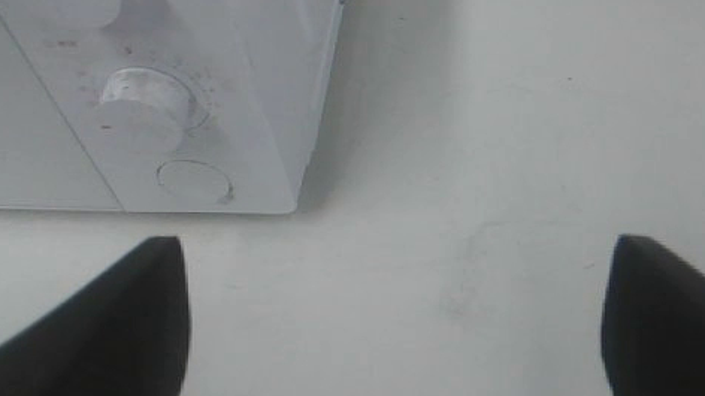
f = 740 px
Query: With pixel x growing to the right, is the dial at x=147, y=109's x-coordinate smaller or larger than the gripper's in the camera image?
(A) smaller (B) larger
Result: A
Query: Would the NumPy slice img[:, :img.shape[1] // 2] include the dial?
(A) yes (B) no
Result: A
